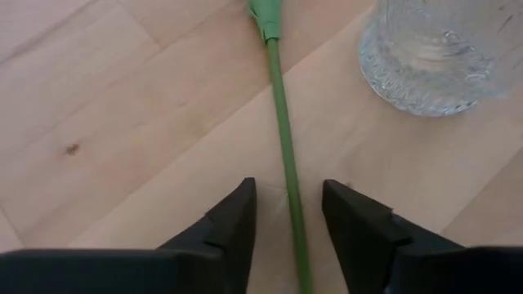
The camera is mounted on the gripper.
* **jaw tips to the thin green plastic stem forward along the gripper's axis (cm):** 1.9
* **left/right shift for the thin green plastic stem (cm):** left by 0.5
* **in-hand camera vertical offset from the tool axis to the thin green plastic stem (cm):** up by 5.0
